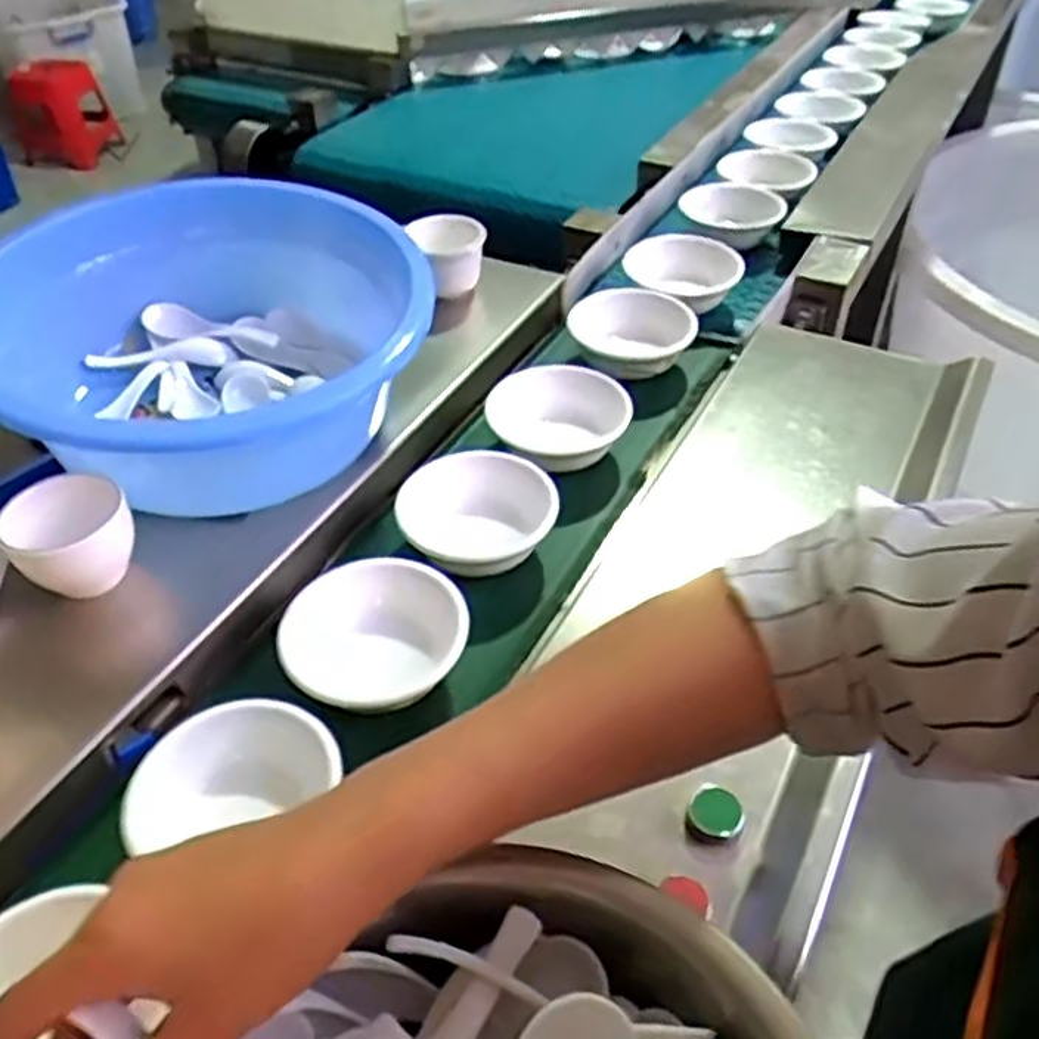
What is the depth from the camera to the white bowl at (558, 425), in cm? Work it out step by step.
Edges: (483, 412), (633, 412)
True size across the view ≈ 12.0 cm
Size in the image = 633 - 483 = 150 px
Focal length ≈ 900 px
Depth = focal length × true size / size in the image = 900 × 12.0 / 150 = 72.0 cm
